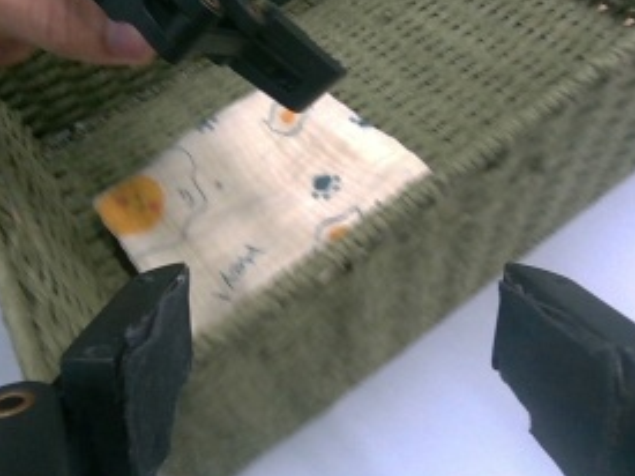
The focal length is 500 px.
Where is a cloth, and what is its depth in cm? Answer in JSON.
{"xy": [255, 199], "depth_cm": 26.7}
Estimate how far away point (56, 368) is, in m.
0.13
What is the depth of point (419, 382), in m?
0.23
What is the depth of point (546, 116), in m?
0.15
